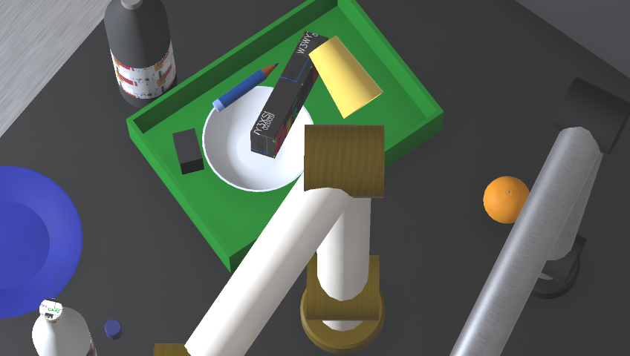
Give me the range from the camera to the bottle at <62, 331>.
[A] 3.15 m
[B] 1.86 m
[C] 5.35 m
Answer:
A
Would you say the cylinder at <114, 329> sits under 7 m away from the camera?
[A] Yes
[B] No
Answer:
A
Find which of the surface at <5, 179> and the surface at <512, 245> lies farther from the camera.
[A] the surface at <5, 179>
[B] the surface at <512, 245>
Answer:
A
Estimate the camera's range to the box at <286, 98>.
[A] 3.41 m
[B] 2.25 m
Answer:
A
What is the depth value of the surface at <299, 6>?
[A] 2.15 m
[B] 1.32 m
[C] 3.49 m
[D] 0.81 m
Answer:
C
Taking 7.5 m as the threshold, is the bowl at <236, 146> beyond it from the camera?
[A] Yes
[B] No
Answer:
B
